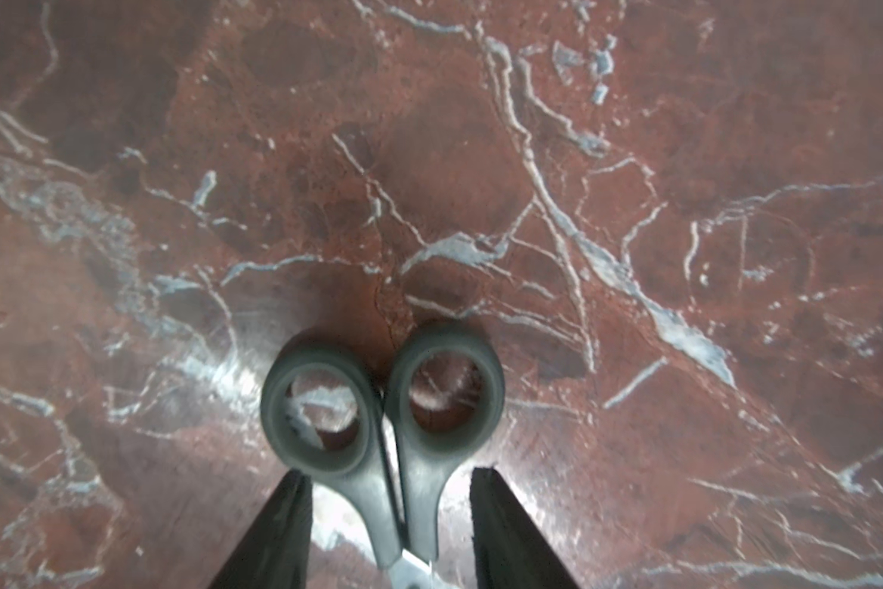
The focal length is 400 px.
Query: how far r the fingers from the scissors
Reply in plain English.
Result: Looks like 0.015 m.
